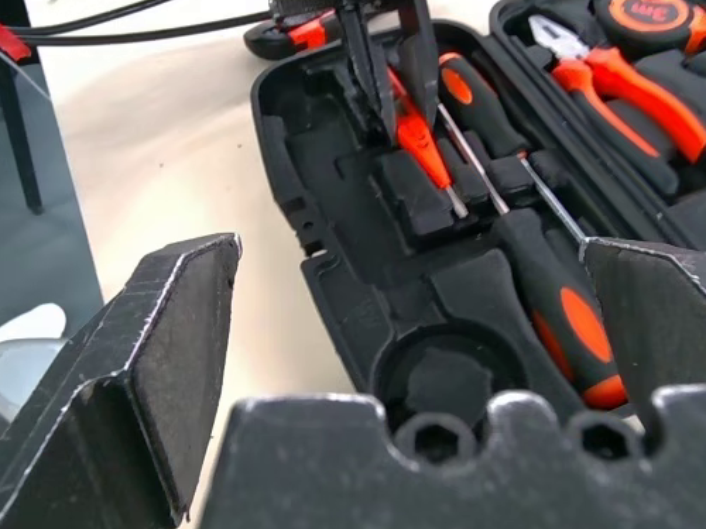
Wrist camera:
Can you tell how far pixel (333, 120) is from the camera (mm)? Approx. 314mm
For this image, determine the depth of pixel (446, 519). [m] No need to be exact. Approx. 0.04m
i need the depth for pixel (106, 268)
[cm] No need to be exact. Approx. 29cm
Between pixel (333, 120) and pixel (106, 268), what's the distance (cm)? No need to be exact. Approx. 14cm
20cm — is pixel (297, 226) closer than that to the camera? Nope
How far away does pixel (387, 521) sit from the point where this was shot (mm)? Approx. 44mm
